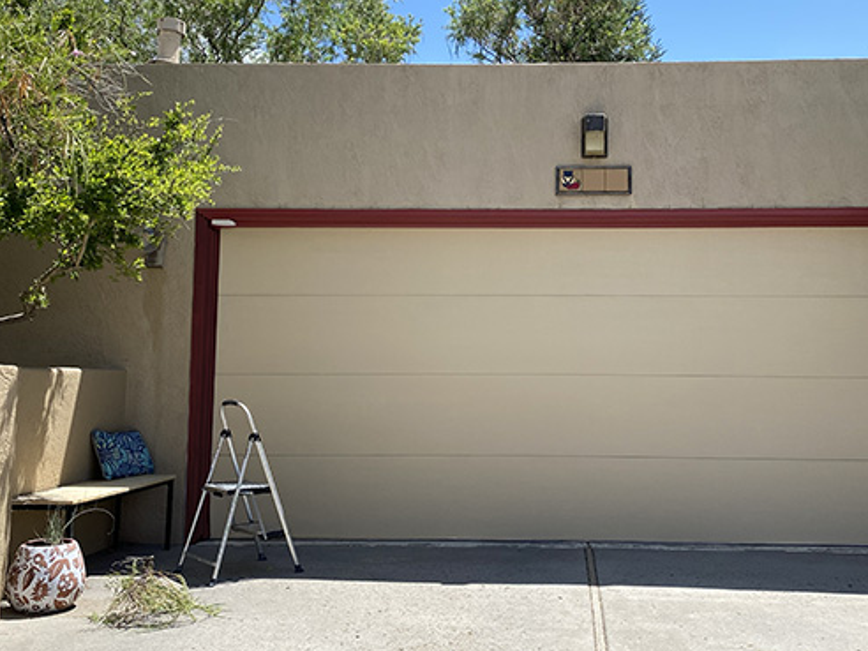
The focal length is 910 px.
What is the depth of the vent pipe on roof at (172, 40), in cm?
701.6
